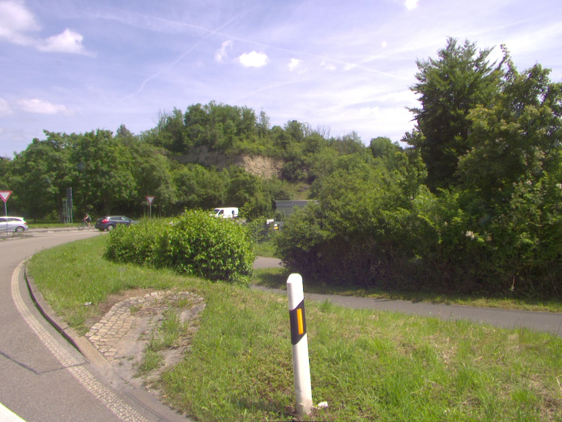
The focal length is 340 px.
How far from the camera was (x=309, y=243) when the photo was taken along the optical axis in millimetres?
14847

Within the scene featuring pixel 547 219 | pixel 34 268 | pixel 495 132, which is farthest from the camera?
pixel 495 132

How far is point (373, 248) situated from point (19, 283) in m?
10.6

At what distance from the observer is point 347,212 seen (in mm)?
13620

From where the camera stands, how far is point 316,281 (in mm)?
14474

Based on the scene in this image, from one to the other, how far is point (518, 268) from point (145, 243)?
438 inches

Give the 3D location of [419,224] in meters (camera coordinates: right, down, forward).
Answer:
(4.65, 0.42, 11.38)

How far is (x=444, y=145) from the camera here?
2227cm

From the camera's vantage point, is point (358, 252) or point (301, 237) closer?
point (358, 252)

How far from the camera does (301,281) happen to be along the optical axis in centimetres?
1496

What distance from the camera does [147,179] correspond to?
56.1m

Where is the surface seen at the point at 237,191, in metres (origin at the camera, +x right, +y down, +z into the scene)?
(-8.52, -3.58, 68.24)

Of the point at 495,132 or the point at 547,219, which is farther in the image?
the point at 495,132

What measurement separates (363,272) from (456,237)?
371cm

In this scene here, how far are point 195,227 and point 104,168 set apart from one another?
4639 cm

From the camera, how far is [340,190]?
15519 mm

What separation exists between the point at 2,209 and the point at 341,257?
9226cm

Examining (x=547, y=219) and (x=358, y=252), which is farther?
(x=358, y=252)

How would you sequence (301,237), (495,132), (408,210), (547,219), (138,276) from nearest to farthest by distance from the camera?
(138,276) → (547,219) → (495,132) → (408,210) → (301,237)

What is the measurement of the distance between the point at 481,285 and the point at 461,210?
8.16 ft

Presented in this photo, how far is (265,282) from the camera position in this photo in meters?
15.4

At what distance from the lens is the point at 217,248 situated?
797 centimetres

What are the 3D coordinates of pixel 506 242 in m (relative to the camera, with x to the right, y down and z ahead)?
(6.74, 0.91, 10.00)
